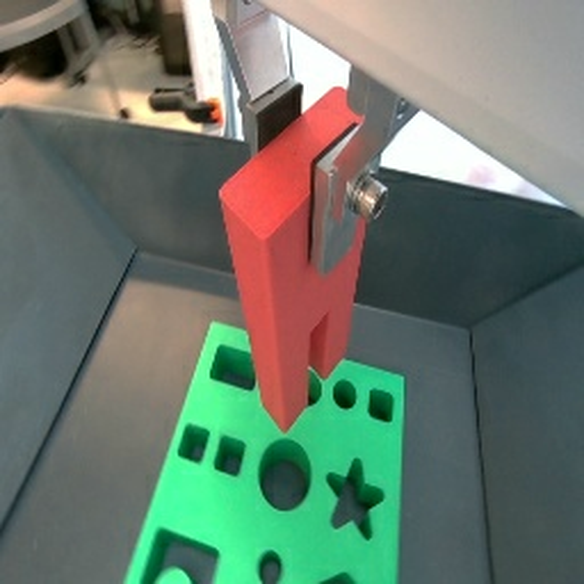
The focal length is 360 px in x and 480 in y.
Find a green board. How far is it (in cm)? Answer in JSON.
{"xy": [238, 498], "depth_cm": 33.9}
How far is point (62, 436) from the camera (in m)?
0.413
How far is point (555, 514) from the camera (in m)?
0.333
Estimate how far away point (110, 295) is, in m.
0.498
